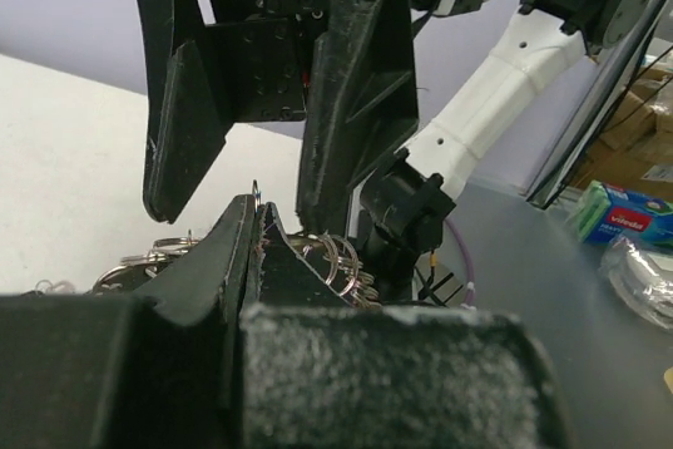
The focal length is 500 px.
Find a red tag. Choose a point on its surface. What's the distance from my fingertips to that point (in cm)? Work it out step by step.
Where the fingertips would meet: at (254, 210), depth ~ 14.9 cm
Red tag: at (626, 217), depth ~ 68.0 cm
Ahead = object depth - fingertip depth = 68.0 - 14.9 = 53.1 cm
Right of the fingertips ~ 50.1 cm
Down from the fingertips ~ 7.2 cm
Distance = sqrt(ahead**2 + right**2 + down**2) = sqrt(53.1**2 + 50.1**2 + 7.2**2) = 73.4 cm
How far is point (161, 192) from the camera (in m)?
0.19
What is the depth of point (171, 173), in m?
0.19
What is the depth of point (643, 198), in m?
0.70
